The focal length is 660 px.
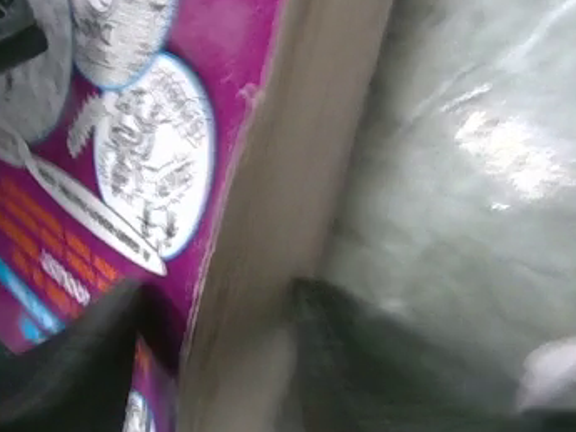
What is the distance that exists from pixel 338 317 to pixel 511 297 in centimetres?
3.2

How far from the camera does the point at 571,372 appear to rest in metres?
0.117

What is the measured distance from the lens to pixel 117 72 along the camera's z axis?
0.141 m

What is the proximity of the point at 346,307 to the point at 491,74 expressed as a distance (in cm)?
5.7

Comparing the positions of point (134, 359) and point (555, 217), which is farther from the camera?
point (134, 359)

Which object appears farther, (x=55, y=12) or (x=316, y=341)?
(x=55, y=12)

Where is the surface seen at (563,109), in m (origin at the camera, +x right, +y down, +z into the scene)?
(0.045, -0.018, 0.112)

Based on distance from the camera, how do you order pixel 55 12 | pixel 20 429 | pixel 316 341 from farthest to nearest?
pixel 55 12 → pixel 316 341 → pixel 20 429

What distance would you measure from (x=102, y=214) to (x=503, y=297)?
0.088 metres

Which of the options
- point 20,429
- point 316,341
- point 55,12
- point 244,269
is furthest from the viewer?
point 55,12

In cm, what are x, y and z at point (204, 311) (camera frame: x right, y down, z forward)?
(-1.7, 1.9, 12.8)

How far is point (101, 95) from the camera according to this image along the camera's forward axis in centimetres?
14.6

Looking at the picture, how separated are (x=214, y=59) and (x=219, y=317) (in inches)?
1.98

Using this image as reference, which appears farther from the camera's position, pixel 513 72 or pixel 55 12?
pixel 55 12

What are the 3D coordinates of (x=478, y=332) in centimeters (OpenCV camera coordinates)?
(3.6, 2.2, 12.7)

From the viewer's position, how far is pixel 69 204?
0.159m

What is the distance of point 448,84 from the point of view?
0.407 ft

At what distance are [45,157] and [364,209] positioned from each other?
3.27 inches

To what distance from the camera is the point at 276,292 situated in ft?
0.448

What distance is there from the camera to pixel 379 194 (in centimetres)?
13.6

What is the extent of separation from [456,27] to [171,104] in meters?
0.056

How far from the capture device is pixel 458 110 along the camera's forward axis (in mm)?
123

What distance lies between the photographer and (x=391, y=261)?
0.137 meters
